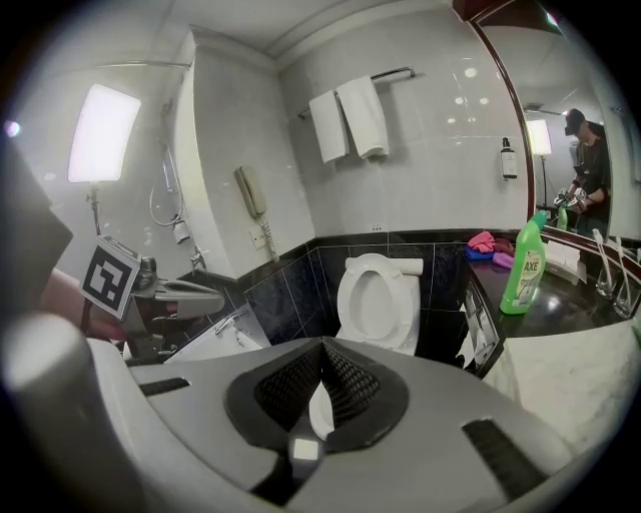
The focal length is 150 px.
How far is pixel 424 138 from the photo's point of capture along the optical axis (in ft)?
1.528

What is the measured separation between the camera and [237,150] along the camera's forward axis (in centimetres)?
51.5

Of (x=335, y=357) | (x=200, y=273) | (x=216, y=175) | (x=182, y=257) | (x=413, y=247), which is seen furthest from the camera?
(x=200, y=273)

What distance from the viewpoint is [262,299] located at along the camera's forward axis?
0.658 metres

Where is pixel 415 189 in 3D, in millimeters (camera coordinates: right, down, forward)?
(420, -313, 581)

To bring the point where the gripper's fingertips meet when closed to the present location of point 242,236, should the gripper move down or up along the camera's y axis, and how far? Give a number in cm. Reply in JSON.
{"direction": "up", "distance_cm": 14.6}

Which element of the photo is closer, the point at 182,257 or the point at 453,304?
the point at 453,304

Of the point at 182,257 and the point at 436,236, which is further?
the point at 182,257

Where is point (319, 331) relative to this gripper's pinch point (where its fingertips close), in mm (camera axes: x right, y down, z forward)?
(-4, 471, 942)

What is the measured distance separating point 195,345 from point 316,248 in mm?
1200

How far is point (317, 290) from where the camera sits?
1020 mm

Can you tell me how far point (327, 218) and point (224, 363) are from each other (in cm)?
87.7

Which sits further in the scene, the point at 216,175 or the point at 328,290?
the point at 328,290

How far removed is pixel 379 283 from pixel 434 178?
52.0 cm

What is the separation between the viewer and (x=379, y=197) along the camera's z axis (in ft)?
2.239

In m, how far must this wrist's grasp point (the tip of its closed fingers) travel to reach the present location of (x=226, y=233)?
0.562

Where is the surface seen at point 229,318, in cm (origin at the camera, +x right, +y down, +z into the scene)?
(-63.8, 40.7, 92.5)

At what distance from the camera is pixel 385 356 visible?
0.074 metres

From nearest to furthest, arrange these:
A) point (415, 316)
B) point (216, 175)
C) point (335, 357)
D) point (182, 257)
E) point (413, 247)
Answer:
point (335, 357) < point (216, 175) < point (415, 316) < point (413, 247) < point (182, 257)

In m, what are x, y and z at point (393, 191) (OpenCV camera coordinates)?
(0.335, -0.318, 0.636)

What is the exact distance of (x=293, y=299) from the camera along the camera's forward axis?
82.8 centimetres

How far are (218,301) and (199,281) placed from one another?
116.1 cm

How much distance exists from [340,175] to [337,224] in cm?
27.3

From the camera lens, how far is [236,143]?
19.90 inches

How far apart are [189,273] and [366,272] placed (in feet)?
4.049

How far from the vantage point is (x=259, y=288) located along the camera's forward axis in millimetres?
644

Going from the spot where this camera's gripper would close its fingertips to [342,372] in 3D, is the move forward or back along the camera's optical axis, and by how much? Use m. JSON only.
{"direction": "back", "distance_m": 0.027}
